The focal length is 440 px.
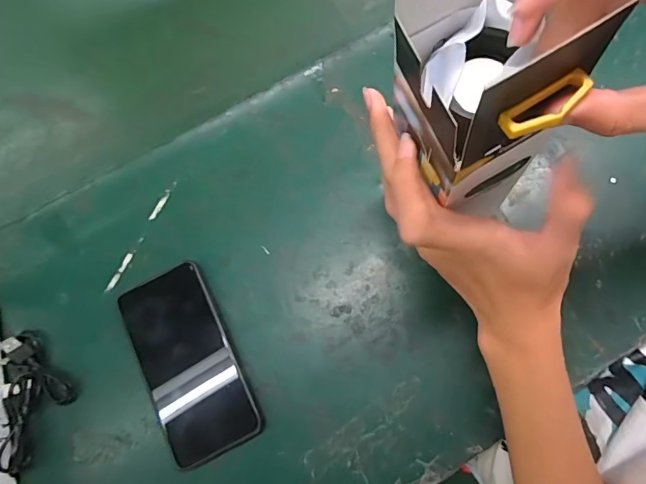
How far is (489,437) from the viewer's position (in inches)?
14.26

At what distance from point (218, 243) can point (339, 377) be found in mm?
168

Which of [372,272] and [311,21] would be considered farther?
[311,21]

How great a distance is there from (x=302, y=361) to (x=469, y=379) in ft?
0.487

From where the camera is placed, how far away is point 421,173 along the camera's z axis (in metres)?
0.226

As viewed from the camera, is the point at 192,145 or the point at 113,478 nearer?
the point at 113,478

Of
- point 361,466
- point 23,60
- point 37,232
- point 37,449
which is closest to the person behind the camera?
point 361,466

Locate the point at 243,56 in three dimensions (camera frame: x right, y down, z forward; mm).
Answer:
(-80, -198, 485)

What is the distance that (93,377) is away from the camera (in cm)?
42.7

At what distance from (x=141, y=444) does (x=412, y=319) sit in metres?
0.254

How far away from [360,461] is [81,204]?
1.181 feet

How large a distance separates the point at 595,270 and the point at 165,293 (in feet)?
1.288

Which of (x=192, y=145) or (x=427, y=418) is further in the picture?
(x=192, y=145)

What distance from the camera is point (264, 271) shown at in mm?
424

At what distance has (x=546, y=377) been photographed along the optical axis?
28.0cm

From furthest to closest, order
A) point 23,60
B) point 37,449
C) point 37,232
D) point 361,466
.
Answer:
point 23,60
point 37,232
point 37,449
point 361,466

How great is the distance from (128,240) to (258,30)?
0.835ft

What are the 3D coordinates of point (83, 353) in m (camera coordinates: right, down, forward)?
(-0.209, 0.100, 0.436)

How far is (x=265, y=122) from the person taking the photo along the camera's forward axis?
0.449m

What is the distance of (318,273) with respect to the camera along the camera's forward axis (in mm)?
417

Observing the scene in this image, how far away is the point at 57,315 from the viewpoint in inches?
17.80

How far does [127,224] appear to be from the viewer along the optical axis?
0.462 m

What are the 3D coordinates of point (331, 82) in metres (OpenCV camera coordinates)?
(0.011, -0.163, 0.452)
